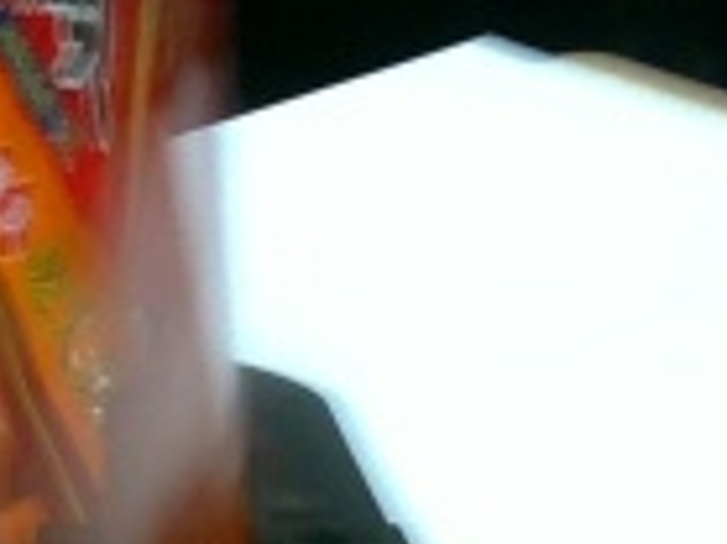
- farthest of pixel x=468, y=374 and pixel x=431, y=65: pixel x=431, y=65
- pixel x=332, y=243 camera depth (mm): 494
- foreground pick, pixel x=661, y=122 vs pixel x=661, y=264: pixel x=661, y=264
- pixel x=619, y=13 observed depth (mm): 1623
- sensor-to-pixel x=635, y=510 distance (mm): 345
- estimated 3D distance, pixel x=619, y=13 to pixel x=635, y=510 (mm): 1357
- direct distance pixel x=468, y=374–pixel x=431, y=65 (mm): 294
